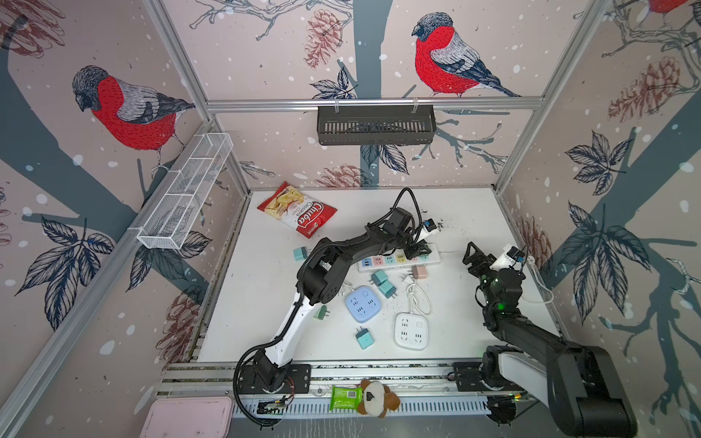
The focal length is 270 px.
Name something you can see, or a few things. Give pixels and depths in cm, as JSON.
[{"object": "white wire mesh shelf", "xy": [163, 230], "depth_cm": 70.4}, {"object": "teal plug adapter front", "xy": [364, 339], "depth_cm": 80.1}, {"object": "red Chuba chips bag", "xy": [307, 215], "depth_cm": 108.4}, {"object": "pink tray", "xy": [169, 417], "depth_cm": 67.2}, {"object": "brown plush dog toy", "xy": [377, 398], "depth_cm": 68.9}, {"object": "green wet wipes pack", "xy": [343, 398], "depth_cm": 70.9}]
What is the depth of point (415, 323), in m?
0.82
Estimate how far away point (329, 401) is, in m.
0.71
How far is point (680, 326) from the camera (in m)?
0.55
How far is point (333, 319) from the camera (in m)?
0.86
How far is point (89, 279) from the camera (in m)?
0.56
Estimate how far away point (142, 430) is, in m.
0.66
